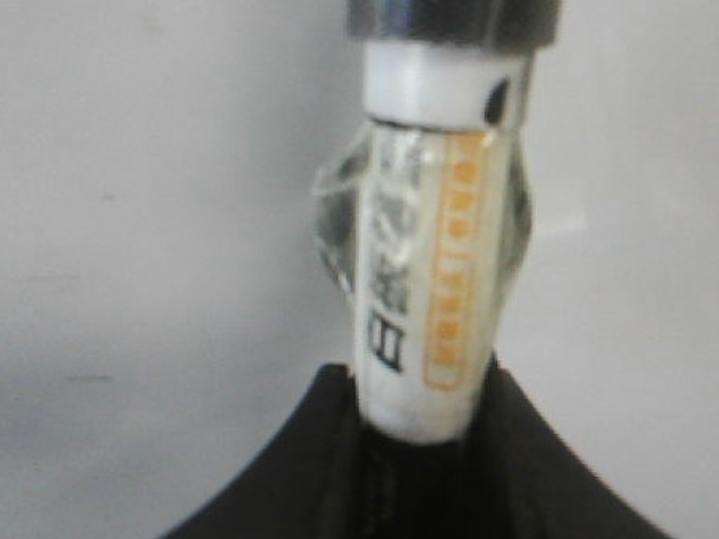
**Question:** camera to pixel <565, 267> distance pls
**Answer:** Roughly 15.9 cm from the viewpoint.

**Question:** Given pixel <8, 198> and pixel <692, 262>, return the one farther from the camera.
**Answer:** Farther: pixel <692, 262>

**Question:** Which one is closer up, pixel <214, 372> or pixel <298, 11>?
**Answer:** pixel <298, 11>

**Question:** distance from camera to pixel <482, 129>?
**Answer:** It's roughly 8.0 cm from the lens.

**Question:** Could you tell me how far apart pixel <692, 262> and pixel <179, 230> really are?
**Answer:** Looks like 10.5 cm.

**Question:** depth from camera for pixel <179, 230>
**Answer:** Depth: 14.4 cm.

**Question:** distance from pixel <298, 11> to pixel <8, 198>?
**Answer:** Approximately 5.8 cm.

